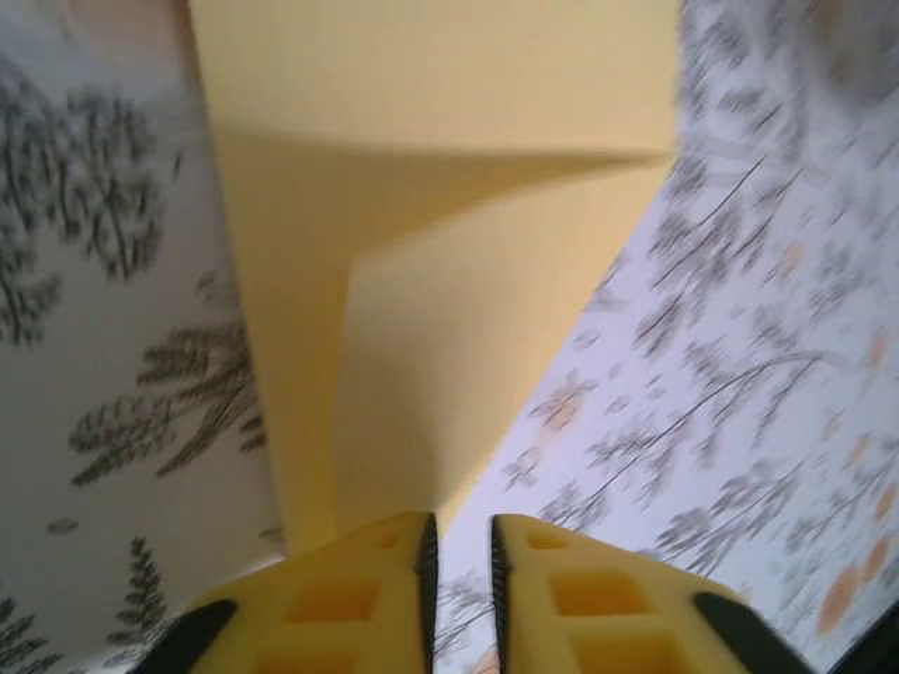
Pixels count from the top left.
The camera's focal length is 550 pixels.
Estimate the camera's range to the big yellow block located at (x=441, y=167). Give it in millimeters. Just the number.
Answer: 95
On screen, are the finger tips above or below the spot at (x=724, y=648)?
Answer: above
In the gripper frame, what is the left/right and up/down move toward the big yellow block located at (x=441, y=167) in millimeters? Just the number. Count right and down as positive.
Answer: -4, -57
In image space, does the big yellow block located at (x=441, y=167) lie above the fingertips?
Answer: yes
